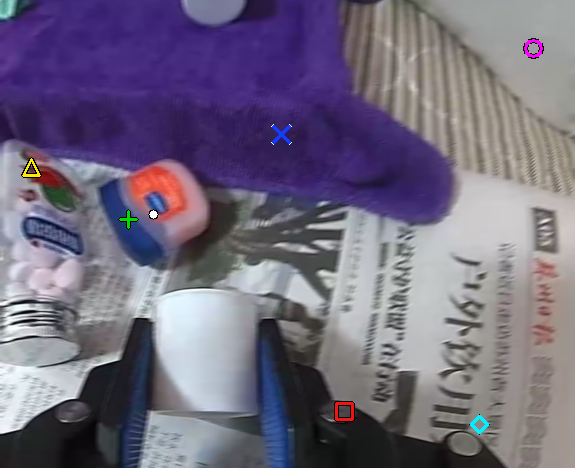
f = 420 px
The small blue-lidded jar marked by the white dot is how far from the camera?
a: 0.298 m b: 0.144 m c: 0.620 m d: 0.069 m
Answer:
b: 0.144 m
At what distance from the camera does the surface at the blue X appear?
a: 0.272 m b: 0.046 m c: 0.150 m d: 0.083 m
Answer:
c: 0.150 m
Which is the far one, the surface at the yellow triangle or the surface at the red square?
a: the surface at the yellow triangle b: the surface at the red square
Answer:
a: the surface at the yellow triangle
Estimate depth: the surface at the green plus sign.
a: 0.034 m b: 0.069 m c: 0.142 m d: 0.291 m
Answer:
c: 0.142 m
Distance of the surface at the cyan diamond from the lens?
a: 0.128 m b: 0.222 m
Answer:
a: 0.128 m
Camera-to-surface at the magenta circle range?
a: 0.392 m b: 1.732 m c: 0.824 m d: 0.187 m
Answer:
d: 0.187 m
